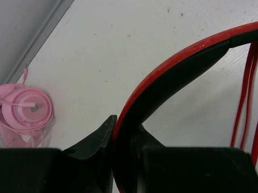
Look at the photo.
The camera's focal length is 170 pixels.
Measured from the camera, is pixel (84,184) farther than pixel (109,134)?
No.
Measured from the camera, is the black-and-red headband at (173,76) farther than pixel (76,60)?
No.
Measured from the camera, is pixel (10,144) farther than pixel (23,111)?
Yes.
Measured from the camera, is pixel (215,142) farther than pixel (98,99)?
No.
Could you tell me how far apart pixel (215,142) and the black-and-red headband at (173,76) really are? Reply in plain English.
About 27.0 centimeters, straight-line.
Estimate the distance that separates pixel (84,184) and pixel (98,99). Reply in plain English.
My estimate is 34.8 centimeters.
